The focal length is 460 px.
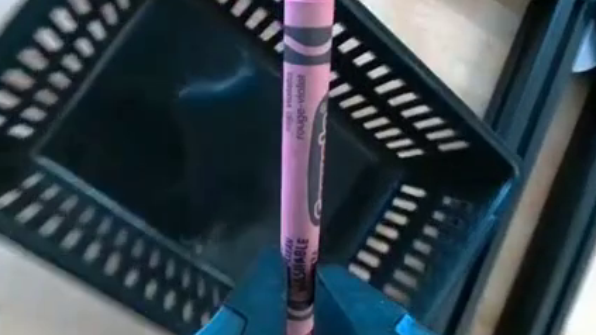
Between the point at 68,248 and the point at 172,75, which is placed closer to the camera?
the point at 68,248

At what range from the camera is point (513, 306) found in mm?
240

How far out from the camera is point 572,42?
0.222m

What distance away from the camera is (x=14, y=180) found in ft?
0.433

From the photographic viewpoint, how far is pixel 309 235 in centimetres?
9.6

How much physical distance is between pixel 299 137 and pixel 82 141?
110 millimetres

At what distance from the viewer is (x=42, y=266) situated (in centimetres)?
16.4

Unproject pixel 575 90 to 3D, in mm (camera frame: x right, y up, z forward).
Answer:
(139, 38, 243)

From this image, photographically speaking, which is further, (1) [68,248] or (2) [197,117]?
(2) [197,117]

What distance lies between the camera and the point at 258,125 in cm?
18.7

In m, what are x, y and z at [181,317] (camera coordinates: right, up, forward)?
(-0.035, -0.045, 0.133)

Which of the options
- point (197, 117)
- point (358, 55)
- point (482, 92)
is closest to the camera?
point (358, 55)

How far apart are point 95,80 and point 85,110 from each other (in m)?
0.011

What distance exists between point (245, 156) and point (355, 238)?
0.203 feet

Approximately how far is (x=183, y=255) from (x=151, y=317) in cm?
4.9

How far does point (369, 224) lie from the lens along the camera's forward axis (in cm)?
20.6

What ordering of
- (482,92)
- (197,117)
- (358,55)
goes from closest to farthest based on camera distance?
(358,55), (197,117), (482,92)

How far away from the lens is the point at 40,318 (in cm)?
16.5

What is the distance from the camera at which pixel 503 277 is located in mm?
241

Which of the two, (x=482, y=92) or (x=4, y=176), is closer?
(x=4, y=176)

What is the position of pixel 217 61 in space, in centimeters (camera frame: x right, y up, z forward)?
(-3.2, 4.1, 18.0)

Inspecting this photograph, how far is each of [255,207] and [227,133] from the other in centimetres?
3.3

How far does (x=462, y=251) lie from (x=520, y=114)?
0.083 m
